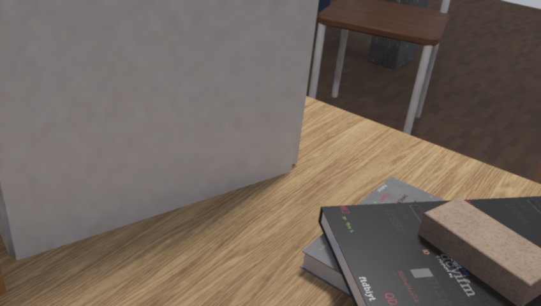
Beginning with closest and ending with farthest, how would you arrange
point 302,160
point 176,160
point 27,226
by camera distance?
point 27,226 → point 176,160 → point 302,160

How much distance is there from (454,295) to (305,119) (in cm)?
36.5

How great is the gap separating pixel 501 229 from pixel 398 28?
4.874 feet

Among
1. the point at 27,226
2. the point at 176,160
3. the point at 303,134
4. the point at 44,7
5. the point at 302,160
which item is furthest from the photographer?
the point at 303,134

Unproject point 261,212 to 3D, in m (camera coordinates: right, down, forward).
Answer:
(-0.009, 0.059, 0.520)

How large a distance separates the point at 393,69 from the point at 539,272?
2.490m

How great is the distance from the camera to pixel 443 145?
2.074m

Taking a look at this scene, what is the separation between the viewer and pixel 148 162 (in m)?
0.467

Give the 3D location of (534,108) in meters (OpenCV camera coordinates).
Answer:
(1.261, -0.211, 2.487)

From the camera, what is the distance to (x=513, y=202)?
20.02 inches

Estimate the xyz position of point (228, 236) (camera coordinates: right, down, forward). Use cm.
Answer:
(-3.9, 7.7, 48.4)

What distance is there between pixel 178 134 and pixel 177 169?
0.037 meters

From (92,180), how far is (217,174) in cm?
12.8

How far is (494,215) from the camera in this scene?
487 mm

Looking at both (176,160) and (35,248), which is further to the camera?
(176,160)

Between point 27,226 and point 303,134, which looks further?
point 303,134

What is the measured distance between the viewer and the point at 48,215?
1.414ft

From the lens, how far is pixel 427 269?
0.413 m

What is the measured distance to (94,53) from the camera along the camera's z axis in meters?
0.391

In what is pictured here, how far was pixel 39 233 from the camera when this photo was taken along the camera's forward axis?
1.424ft

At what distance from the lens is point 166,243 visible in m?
0.467

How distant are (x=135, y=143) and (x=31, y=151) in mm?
84

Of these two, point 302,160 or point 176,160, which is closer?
point 176,160
